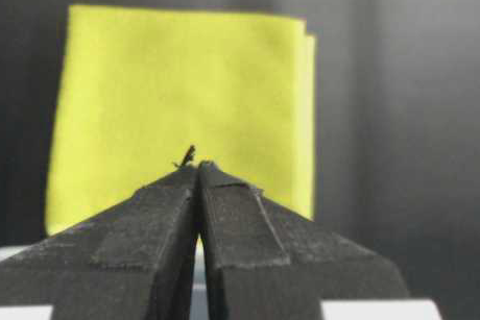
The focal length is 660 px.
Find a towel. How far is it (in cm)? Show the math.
Location: (183, 104)
Edges: (54, 119), (313, 122)
Size in the image = sqrt((313 - 54)^2 + (122 - 119)^2) = 259 px
Real size ≈ 15.5 cm
Distance = focal length * real size / size in the image = 660 * 15.5 / 259 = 39.5 cm
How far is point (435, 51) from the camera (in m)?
0.421
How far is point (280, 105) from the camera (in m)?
0.396
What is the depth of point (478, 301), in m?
0.094
